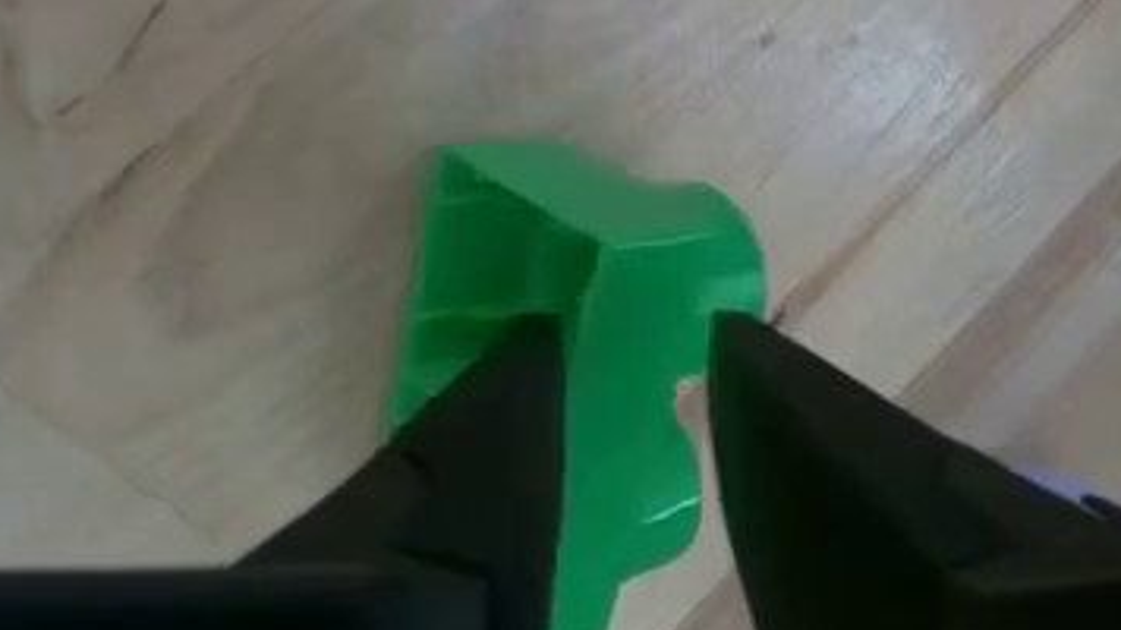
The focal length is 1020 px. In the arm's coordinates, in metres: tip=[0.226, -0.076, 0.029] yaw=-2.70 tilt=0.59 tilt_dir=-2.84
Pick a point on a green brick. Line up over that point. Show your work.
Green brick: pixel (574, 300)
Where the gripper would land: (627, 345)
Gap right in the picture ≈ -0.007 m
Gap up in the picture ≈ 0.008 m
Picture right, in the arm's axes = (cos(yaw), sin(yaw)) = (cos(-2.70), sin(-2.70)) = (-0.904, -0.427)
Picture up, in the arm's axes = (-sin(yaw), cos(yaw)) = (0.427, -0.904)
Move = gap right × picture right + gap up × picture up = -0.007 × (-0.904, -0.427) + 0.008 × (0.427, -0.904) = (0.010, -0.004) m
Target = tip + move = (0.226, -0.076) + (0.010, -0.004) = (0.236, -0.080) m
Distance to move = √(0.010² + (-0.004)²) = 0.011 m
Lined up already (within 0.02 m)? 0.011 < 0.02, so yes
